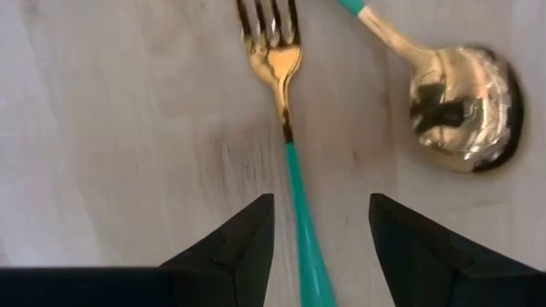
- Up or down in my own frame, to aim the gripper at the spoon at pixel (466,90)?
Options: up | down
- up
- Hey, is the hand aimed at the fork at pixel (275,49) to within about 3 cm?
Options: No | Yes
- No
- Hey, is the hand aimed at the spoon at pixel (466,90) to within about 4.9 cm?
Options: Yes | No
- No
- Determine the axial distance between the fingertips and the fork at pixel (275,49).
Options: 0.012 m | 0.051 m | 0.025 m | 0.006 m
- 0.025 m
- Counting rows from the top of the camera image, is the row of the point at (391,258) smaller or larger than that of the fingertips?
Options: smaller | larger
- larger
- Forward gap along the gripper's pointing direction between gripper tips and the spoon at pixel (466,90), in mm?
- 12 mm
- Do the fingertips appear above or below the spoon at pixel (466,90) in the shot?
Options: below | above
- below
